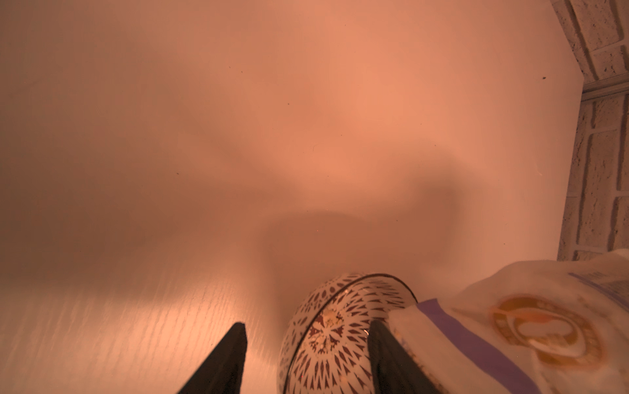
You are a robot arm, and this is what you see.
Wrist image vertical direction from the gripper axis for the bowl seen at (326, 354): down
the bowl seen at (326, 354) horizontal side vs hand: right
